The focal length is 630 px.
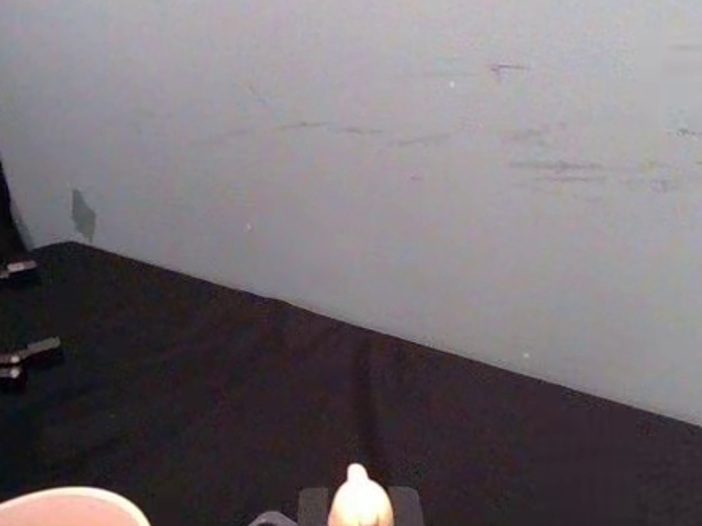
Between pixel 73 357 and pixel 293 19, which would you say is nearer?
pixel 293 19

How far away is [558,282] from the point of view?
0.42 metres

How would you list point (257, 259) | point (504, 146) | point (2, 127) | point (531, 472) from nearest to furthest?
point (531, 472) → point (504, 146) → point (257, 259) → point (2, 127)

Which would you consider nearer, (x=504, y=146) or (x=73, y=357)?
(x=504, y=146)

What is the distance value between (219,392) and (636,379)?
12.13 inches

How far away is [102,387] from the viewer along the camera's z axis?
1.723 ft

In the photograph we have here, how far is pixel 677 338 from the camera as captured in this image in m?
0.39

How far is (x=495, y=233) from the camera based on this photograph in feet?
1.44

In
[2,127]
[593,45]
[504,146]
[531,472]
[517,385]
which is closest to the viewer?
[593,45]

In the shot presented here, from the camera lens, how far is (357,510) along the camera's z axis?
0.14m

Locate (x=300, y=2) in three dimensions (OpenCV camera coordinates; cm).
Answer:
(-3.7, -18.8, 46.4)

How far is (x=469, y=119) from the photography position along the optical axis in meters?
0.42

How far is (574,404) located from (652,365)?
5.6 cm

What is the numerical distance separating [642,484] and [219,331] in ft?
1.23

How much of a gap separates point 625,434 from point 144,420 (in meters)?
0.34

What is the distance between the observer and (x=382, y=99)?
454 mm

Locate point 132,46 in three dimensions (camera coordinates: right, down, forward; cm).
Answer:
(-21.2, -20.9, 61.0)

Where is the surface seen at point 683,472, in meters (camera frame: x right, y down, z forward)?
(0.194, 0.123, 0.360)

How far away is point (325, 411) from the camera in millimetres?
454

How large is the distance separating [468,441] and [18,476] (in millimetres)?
320

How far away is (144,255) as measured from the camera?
0.77 meters

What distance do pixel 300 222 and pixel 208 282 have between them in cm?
17.5
